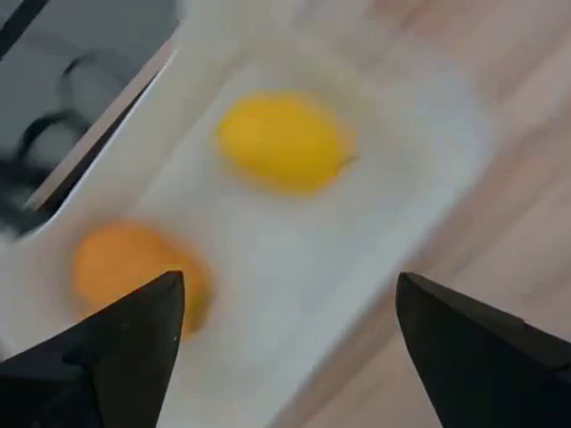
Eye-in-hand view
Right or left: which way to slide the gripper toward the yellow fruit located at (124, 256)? left
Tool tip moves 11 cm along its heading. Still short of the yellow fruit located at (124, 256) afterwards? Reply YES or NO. NO
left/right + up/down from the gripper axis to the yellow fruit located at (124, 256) left by 7.7 cm, down by 2.5 cm
